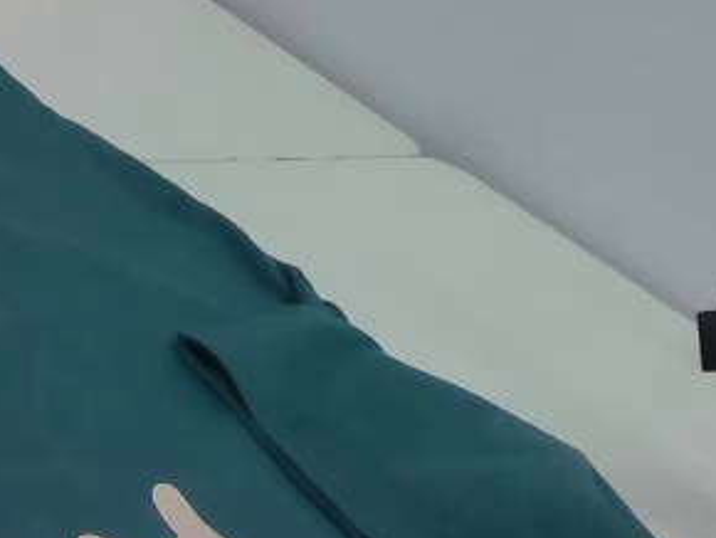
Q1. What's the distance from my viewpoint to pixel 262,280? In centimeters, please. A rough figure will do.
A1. 56 centimetres

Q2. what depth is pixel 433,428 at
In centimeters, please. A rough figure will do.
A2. 48 centimetres

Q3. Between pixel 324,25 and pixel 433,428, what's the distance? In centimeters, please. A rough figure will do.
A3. 49 centimetres

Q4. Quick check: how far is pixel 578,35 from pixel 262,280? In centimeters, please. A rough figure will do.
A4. 35 centimetres

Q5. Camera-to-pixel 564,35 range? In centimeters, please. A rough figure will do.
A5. 85 centimetres

